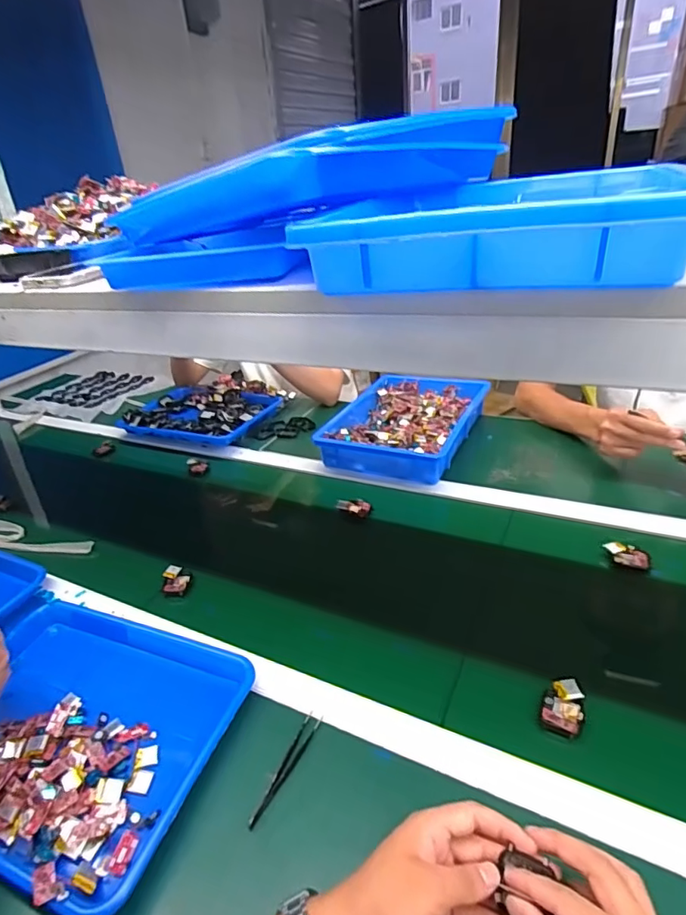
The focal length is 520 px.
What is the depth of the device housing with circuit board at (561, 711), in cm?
50.6
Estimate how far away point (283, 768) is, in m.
0.486
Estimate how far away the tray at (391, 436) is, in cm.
101.5
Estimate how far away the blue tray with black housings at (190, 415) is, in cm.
122.9
